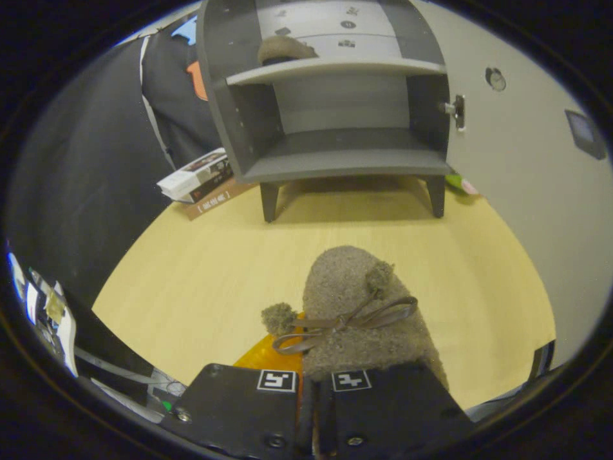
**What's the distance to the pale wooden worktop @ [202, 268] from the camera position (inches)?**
Roughly 14.3 inches.

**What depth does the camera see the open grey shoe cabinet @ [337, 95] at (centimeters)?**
I'd estimate 42.4 centimeters.

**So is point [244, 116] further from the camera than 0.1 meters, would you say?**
yes

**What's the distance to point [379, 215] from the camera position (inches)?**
Looks like 16.0 inches.

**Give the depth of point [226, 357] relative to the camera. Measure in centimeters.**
Estimated at 21.1 centimeters.

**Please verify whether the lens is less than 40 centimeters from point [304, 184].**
no

